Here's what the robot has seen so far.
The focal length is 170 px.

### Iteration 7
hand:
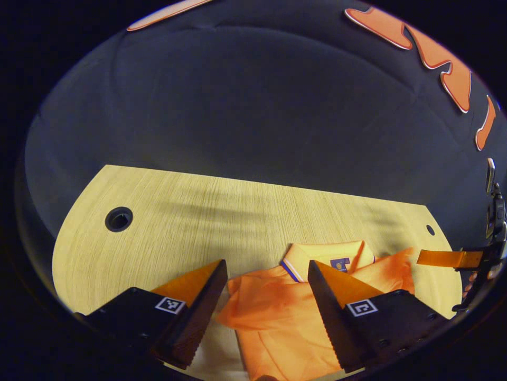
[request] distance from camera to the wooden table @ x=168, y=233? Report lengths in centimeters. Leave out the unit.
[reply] 22.4
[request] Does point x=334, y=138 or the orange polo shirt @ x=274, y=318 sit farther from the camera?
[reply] point x=334, y=138
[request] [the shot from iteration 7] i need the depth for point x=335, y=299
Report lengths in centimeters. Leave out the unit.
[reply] 7.3
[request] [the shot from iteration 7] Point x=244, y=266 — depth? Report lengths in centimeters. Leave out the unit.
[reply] 20.8

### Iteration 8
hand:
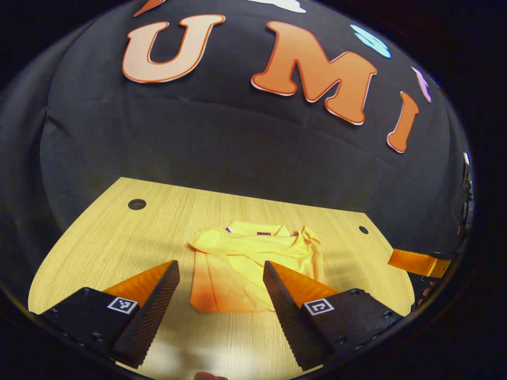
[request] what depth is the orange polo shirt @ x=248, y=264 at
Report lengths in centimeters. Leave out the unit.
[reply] 32.9
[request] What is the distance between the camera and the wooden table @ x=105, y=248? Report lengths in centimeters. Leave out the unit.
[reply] 24.4
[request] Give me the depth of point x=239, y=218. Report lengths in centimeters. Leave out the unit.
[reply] 48.1
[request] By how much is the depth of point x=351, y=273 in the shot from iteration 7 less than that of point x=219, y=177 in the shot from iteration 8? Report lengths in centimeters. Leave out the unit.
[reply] 32.8
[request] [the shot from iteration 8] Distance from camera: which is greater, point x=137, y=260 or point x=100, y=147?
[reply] point x=100, y=147
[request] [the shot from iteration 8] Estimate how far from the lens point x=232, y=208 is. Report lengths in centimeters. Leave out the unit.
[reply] 51.2
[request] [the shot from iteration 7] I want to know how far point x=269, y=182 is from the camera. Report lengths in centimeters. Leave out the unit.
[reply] 34.3
